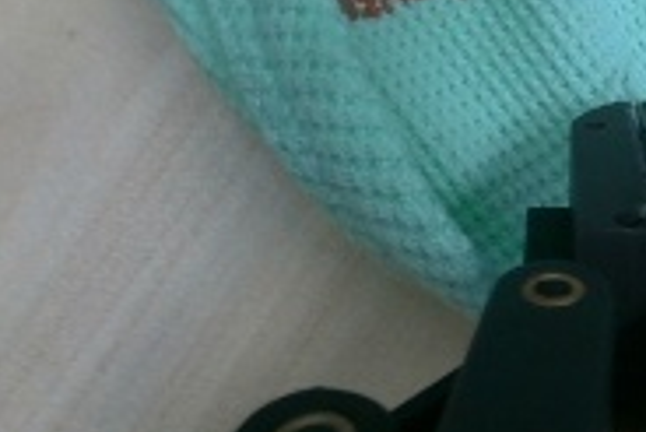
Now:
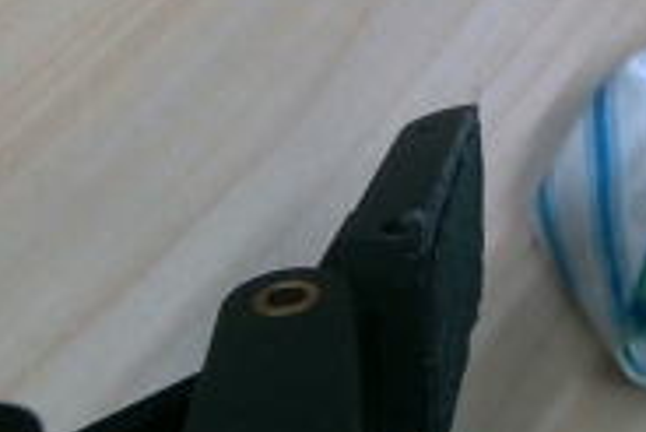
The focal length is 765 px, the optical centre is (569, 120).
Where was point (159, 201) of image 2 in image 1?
out of view
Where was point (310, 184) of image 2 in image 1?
out of view
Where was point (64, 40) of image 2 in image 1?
out of view
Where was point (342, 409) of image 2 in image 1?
on the gripper
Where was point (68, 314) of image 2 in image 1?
out of view
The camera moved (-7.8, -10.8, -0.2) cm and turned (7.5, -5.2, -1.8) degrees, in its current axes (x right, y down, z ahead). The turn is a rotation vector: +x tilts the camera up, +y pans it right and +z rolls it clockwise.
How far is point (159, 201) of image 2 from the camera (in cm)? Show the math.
In image 1: out of view, so can't triangulate
Depth by eye ≈ 14.6 cm
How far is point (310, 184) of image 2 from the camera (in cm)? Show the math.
In image 1: out of view, so can't triangulate
Depth by eye ≈ 15.0 cm
